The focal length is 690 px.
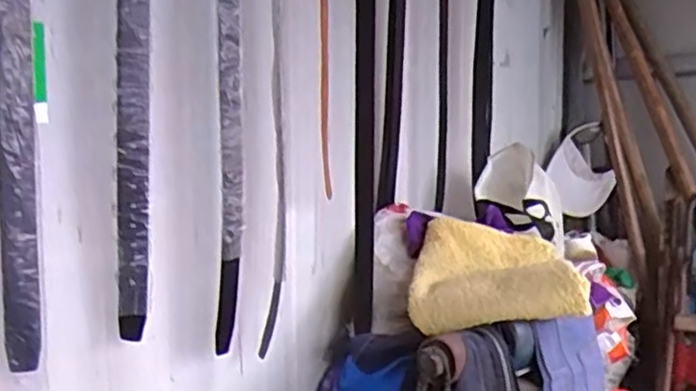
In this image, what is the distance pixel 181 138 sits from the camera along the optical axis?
845 mm

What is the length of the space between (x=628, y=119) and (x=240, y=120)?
1021 mm

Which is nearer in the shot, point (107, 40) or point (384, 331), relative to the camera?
point (107, 40)

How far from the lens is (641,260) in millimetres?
1502

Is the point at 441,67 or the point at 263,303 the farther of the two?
the point at 441,67

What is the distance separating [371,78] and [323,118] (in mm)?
95

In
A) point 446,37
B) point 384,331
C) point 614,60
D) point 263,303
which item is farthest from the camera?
point 614,60

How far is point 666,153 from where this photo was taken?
1472 mm

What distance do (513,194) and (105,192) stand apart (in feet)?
2.618

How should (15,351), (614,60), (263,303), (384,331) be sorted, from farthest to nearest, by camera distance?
(614,60)
(384,331)
(263,303)
(15,351)

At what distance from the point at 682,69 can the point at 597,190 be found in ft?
1.130

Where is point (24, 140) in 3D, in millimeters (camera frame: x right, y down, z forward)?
(-290, -50, 623)

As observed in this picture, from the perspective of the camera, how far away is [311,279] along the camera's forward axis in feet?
3.544

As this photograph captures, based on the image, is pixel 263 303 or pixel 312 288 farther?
pixel 312 288

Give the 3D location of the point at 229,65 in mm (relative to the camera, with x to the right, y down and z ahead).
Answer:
(-136, -149, 798)

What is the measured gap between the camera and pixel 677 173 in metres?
1.468

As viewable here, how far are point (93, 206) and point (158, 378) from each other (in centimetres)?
25.3

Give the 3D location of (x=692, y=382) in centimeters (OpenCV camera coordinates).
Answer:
(66.4, 36.1, 133.8)

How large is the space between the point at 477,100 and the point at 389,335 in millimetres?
480

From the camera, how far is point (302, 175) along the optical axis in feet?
3.248

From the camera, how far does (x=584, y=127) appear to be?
1610 millimetres

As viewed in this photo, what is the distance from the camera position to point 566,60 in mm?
1582

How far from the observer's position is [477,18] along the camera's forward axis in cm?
119.3
